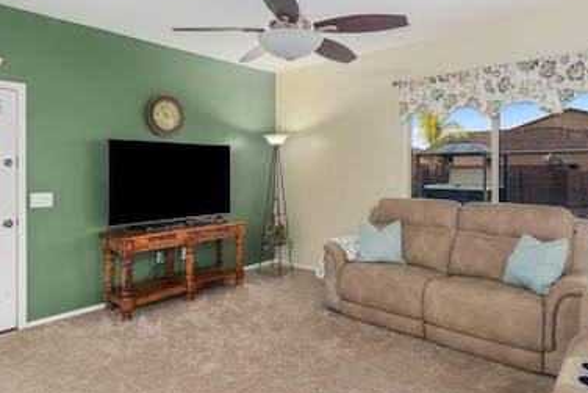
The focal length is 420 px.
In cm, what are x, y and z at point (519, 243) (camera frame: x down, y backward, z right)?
(35, -324, 172)

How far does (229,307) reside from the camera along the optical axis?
4.03 meters

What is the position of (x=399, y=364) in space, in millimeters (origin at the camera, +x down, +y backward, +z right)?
(1135, -2906, 716)

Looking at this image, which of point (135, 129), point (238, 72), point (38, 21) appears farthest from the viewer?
point (238, 72)

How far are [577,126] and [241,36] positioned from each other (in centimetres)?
319

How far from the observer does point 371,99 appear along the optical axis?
484 centimetres

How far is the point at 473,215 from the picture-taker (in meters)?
3.70

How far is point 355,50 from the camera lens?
470 centimetres

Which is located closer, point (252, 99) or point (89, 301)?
point (89, 301)

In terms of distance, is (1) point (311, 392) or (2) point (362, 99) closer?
(1) point (311, 392)

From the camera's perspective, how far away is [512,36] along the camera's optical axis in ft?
12.6

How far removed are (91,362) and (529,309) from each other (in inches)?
117

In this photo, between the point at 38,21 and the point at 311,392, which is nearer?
the point at 311,392

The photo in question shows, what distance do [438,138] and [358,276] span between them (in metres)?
1.84

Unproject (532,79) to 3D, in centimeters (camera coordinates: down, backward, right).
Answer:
(-104, -373, 211)

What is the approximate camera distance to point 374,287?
139 inches

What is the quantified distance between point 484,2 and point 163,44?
3100 millimetres

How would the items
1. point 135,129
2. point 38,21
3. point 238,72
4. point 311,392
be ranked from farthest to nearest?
point 238,72
point 135,129
point 38,21
point 311,392

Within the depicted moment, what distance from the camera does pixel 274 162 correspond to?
564 centimetres

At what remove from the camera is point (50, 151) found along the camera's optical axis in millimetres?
3644

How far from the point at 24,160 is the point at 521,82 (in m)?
4.39

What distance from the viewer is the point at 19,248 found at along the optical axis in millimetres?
3489

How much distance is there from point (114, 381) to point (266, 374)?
3.13ft
